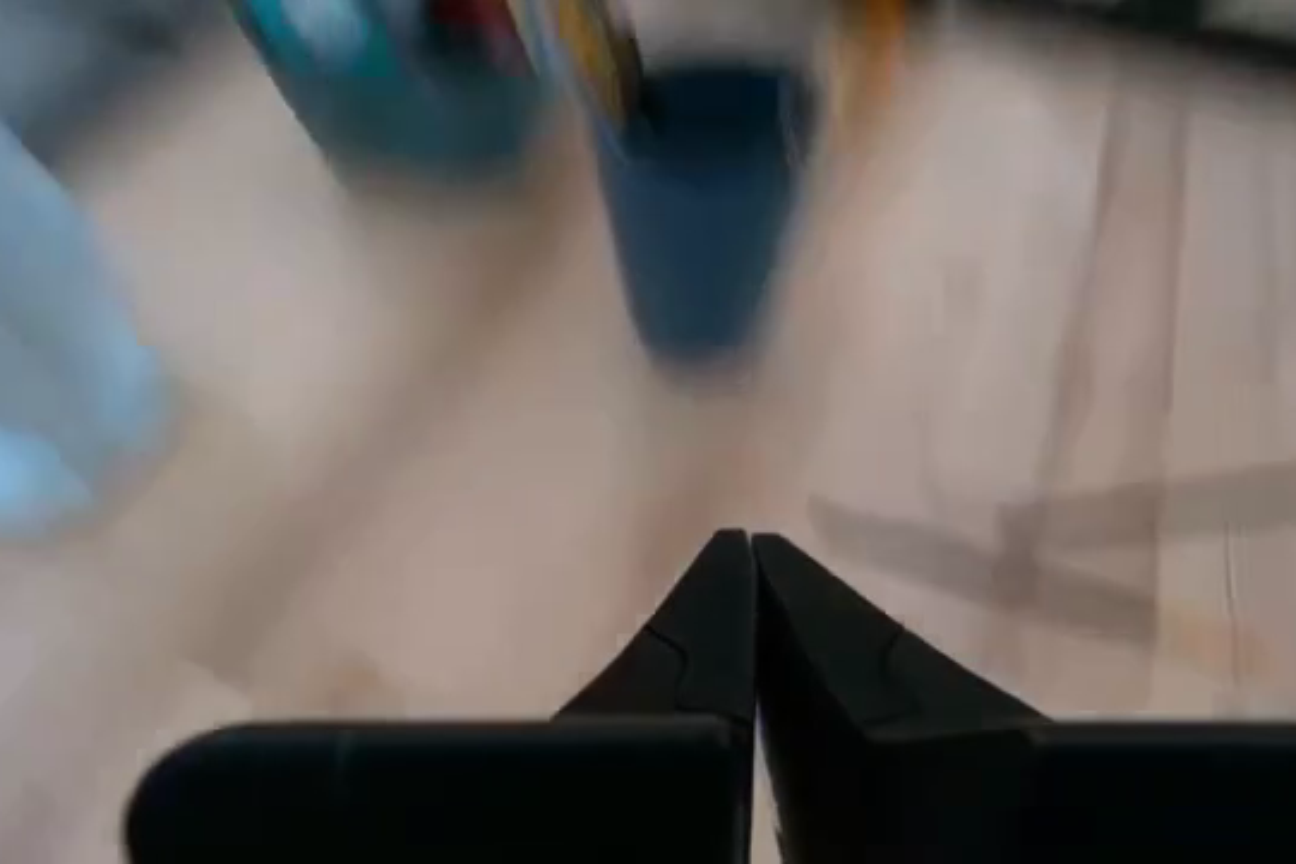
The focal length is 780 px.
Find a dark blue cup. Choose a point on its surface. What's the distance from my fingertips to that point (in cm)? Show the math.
Where the fingertips would meet: pixel (752, 574), depth ~ 11.0 cm
Dark blue cup: pixel (692, 277), depth ~ 28.8 cm
Ahead = object depth - fingertip depth = 28.8 - 11.0 = 17.8 cm
Right of the fingertips ~ -0.6 cm
Down from the fingertips ~ -7.9 cm
Total distance = sqrt(ahead**2 + right**2 + down**2) = sqrt(17.8**2 + (-0.6)**2 + (-7.9)**2) = 19.5 cm
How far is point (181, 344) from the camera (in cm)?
34.7
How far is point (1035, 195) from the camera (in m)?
0.422
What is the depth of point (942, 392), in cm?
34.6
